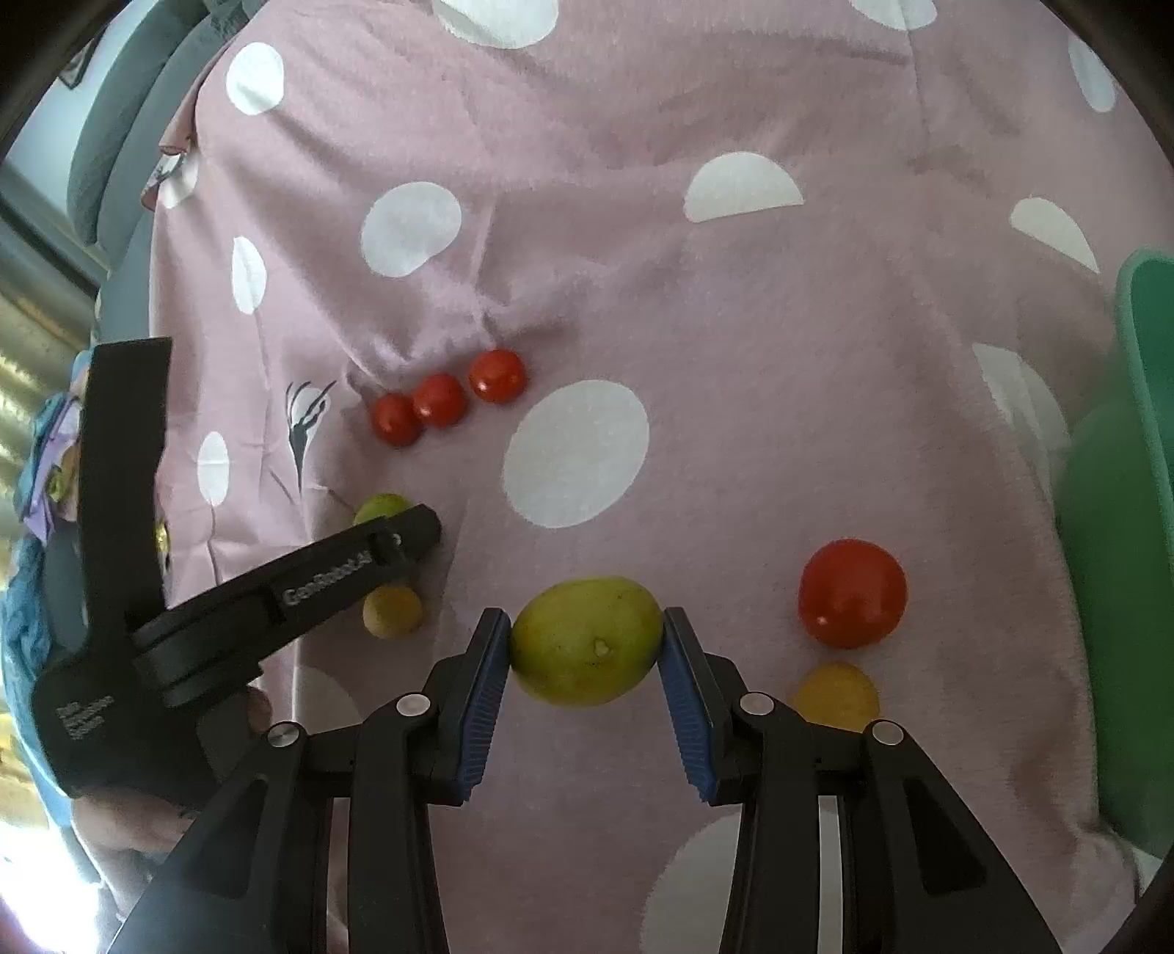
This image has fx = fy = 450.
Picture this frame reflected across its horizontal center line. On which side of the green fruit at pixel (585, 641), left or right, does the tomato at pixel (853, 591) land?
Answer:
right
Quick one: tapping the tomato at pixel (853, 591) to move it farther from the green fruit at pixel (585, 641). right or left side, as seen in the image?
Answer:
left
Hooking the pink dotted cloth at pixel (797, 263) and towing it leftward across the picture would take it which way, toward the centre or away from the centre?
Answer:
toward the centre
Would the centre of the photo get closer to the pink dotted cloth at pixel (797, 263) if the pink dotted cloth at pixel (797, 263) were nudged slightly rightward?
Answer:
no
